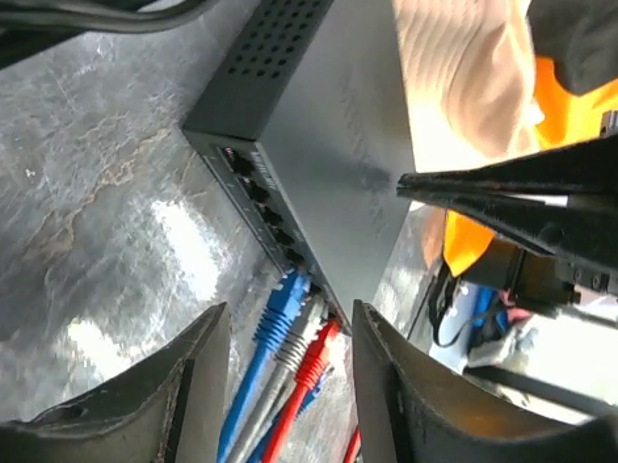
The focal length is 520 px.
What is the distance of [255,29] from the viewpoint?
0.160 m

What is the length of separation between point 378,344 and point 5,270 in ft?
0.267

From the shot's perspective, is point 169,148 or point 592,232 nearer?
point 169,148

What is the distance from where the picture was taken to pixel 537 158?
0.201 m

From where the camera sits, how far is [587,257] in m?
0.179

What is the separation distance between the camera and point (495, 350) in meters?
1.028

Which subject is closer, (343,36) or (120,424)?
(120,424)

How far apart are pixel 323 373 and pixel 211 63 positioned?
17.5cm

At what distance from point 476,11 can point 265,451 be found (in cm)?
22.7

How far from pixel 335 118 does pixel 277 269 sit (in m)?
0.070

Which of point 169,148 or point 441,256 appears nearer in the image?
point 169,148

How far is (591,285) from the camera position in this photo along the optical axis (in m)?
0.212

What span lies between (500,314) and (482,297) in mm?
56

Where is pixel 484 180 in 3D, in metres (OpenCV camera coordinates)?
(0.073, -0.021, 0.216)

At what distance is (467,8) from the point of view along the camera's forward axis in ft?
0.790

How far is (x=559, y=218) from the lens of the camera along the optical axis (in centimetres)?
19.1

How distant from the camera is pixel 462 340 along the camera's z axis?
3.086ft

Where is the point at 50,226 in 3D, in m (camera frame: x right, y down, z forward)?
(-0.059, -0.001, 0.115)

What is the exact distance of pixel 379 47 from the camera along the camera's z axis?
0.671ft

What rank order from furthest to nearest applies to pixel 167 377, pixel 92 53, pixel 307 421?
pixel 307 421 → pixel 92 53 → pixel 167 377

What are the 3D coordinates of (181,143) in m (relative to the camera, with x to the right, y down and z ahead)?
(-0.037, -0.025, 0.149)

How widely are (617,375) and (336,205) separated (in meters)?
4.649

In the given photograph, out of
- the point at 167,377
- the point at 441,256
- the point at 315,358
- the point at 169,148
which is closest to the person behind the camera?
the point at 167,377
